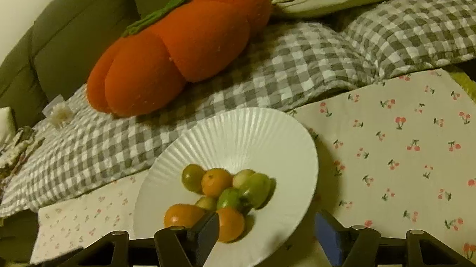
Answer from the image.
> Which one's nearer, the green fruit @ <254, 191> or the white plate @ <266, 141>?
green fruit
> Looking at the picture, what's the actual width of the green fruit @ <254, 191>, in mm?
26
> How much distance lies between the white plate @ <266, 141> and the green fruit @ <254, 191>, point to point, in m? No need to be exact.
0.07
